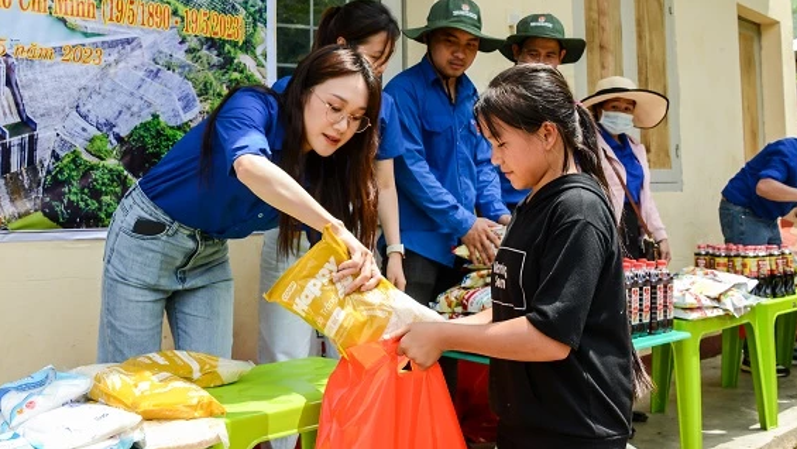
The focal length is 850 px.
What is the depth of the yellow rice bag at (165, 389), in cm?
187.1
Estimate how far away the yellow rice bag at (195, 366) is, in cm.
212.9
